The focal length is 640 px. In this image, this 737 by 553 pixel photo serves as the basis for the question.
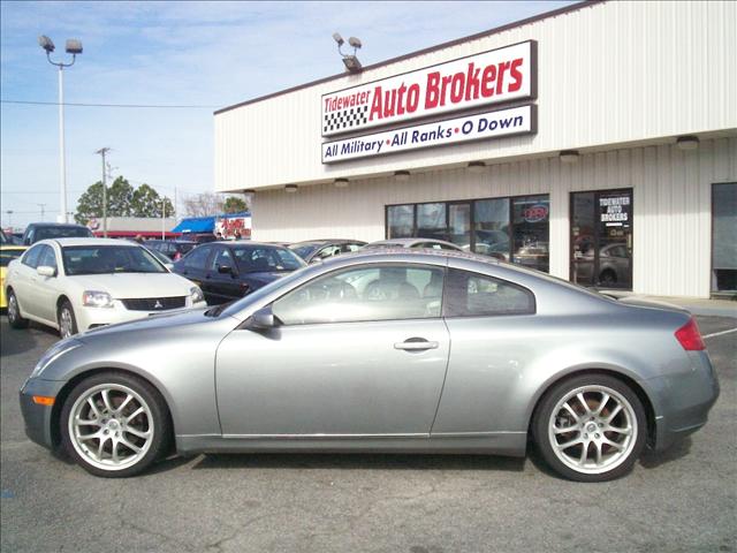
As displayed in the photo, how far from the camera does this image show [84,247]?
924 centimetres

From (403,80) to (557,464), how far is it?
15.0 m

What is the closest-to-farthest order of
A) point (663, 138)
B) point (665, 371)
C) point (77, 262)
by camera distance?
point (665, 371)
point (77, 262)
point (663, 138)

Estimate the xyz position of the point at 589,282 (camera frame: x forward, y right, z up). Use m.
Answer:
(15.20, 5.28, -0.15)

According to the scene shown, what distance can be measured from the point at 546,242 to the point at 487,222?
1.87 meters

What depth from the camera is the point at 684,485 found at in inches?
152

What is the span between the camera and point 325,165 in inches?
794

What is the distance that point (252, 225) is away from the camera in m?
25.5

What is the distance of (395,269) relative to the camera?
419 centimetres

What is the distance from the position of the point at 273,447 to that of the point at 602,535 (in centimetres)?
195

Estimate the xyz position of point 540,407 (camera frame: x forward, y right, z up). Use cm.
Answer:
(390, 106, -80)

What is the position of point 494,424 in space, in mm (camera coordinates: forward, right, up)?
(3873, 769, -902)

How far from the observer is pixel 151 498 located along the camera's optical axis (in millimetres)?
3783

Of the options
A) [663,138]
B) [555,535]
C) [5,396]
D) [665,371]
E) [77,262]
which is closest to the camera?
[555,535]

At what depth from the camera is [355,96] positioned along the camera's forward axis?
18.9 metres

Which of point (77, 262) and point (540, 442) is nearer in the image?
point (540, 442)

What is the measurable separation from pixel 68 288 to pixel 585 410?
680 cm

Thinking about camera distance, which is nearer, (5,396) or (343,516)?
(343,516)

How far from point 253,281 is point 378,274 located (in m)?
6.11

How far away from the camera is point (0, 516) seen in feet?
11.8

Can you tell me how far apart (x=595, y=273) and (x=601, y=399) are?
468 inches

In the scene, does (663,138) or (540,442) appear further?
(663,138)

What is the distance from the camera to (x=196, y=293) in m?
8.52
